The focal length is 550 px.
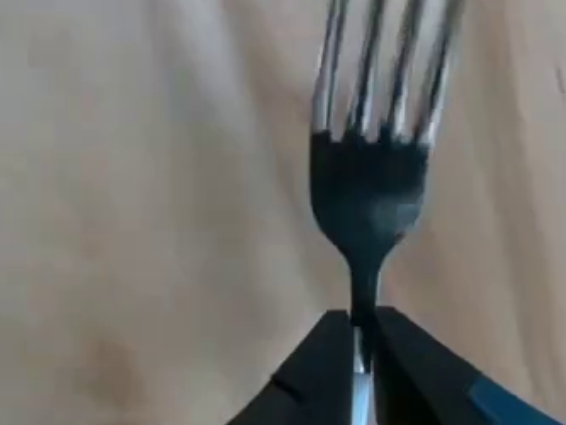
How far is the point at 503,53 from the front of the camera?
0.379 ft

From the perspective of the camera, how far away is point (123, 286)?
0.126 metres

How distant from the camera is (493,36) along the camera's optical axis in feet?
0.377

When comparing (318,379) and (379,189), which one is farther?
(379,189)

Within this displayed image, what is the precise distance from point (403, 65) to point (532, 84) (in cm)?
2.9

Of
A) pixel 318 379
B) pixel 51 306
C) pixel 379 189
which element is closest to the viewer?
pixel 318 379

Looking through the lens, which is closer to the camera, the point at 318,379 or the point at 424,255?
the point at 318,379

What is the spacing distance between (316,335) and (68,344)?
68mm

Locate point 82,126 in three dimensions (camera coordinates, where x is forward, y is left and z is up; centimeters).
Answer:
(11.9, 4.2, 1.8)

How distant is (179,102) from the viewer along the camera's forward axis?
118 millimetres

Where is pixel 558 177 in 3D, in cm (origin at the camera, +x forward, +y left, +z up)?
(12.0, -6.1, 0.8)

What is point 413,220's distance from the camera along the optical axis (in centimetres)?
10.5

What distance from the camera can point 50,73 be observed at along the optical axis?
11.7 centimetres

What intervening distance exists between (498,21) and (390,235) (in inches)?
2.03

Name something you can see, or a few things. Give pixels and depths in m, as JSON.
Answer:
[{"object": "fork", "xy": [376, 187], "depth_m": 0.104}]

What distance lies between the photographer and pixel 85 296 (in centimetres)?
12.6

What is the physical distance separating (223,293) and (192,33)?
0.056 metres

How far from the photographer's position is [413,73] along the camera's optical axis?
114mm
